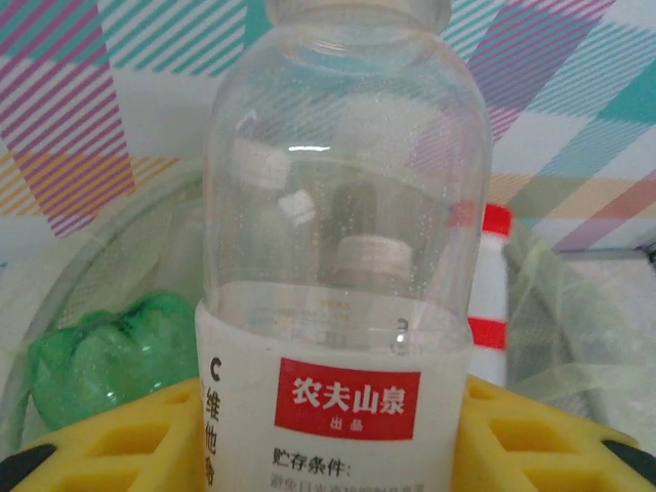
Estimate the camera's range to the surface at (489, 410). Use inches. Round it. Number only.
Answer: 3
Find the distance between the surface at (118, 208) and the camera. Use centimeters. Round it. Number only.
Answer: 18
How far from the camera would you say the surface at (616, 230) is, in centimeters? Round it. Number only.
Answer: 65
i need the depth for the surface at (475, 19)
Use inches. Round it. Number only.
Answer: 11
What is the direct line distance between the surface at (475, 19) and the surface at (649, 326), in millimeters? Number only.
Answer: 596
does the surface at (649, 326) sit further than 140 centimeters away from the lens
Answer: Nope.
